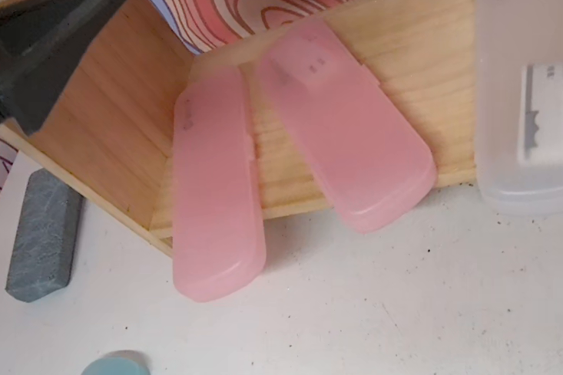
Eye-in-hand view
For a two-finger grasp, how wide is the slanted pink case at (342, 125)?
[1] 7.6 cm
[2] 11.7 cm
[1]
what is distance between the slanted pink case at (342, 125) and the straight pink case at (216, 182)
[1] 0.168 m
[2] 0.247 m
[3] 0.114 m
[3]
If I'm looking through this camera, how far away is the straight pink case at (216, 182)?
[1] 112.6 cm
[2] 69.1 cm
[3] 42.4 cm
[3]
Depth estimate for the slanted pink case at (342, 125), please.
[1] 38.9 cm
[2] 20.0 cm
[1]
